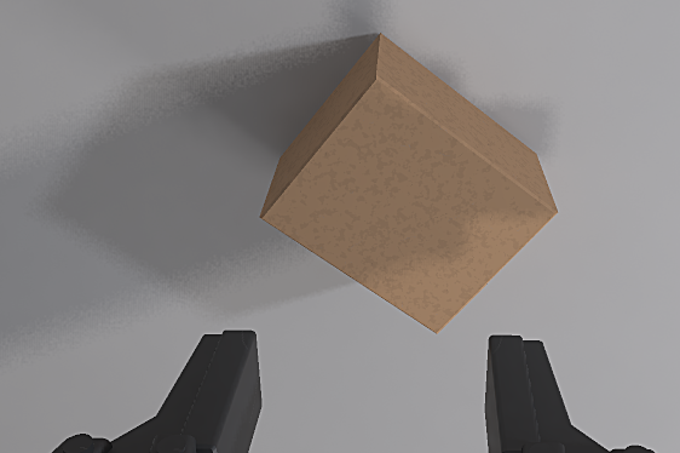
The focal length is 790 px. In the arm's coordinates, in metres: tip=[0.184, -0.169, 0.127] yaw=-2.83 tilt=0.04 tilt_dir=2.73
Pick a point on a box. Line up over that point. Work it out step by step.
Box: pixel (408, 188)
Where the gripper would land: (383, 172)
Error right in the picture ≈ 0.008 m
Error up in the picture ≈ -0.006 m
Picture right, in the arm's axes = (cos(yaw), sin(yaw)) = (cos(-2.83), sin(-2.83)) = (-0.952, -0.307)
Picture up, in the arm's axes = (-sin(yaw), cos(yaw)) = (0.307, -0.952)
Move = error right × picture right + error up × picture up = 0.008 × (-0.952, -0.307) + (-0.006) × (0.307, -0.952) = (-0.009, 0.003) m
Target = tip + move = (0.184, -0.169) + (-0.009, 0.003) = (0.175, -0.166) m
Length of the move = √((-0.009)² + 0.003²) = 0.009 m
Lined up to begin with (within 0.02 m)? 0.009 < 0.02, so yes
